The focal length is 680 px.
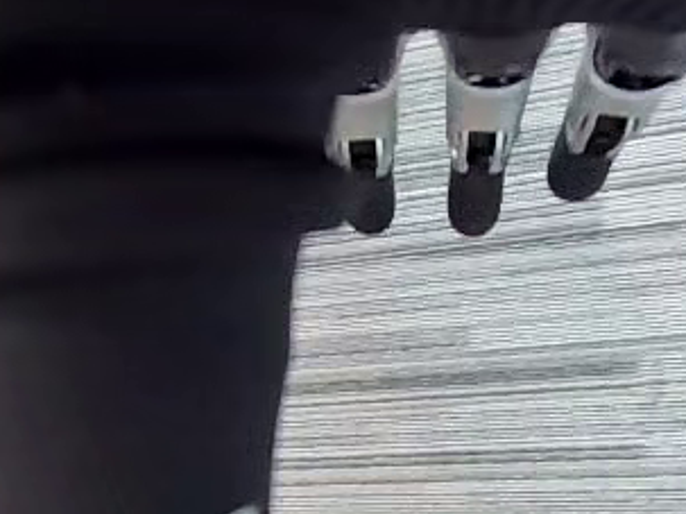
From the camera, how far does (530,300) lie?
58.8 cm

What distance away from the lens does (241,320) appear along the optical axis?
5.0 cm

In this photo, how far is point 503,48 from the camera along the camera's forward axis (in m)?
0.11

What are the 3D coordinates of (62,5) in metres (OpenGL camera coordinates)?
(-0.017, 0.015, -0.044)

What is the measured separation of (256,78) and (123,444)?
0.087ft

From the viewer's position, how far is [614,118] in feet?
0.45

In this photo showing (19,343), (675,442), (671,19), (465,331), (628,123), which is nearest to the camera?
(19,343)

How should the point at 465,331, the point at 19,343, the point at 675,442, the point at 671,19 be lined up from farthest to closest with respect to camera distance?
1. the point at 465,331
2. the point at 675,442
3. the point at 671,19
4. the point at 19,343

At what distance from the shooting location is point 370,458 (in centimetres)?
59.3

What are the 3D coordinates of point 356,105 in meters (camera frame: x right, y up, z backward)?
(0.002, 0.025, -0.120)

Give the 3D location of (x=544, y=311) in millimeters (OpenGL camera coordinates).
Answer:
(173, -46, -581)

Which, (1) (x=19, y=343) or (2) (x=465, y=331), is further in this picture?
(2) (x=465, y=331)

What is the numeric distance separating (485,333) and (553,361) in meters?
0.06

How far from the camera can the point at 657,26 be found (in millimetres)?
70

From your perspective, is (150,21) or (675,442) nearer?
(150,21)

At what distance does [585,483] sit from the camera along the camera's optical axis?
1.727 feet

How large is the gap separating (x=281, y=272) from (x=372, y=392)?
57.2 cm

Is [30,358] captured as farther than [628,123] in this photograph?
No

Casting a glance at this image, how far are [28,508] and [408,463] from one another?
566 mm

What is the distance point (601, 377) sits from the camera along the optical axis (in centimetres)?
54.8

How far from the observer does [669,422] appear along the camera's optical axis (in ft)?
1.71

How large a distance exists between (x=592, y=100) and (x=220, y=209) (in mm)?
101

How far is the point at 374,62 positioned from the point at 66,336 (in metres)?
0.03
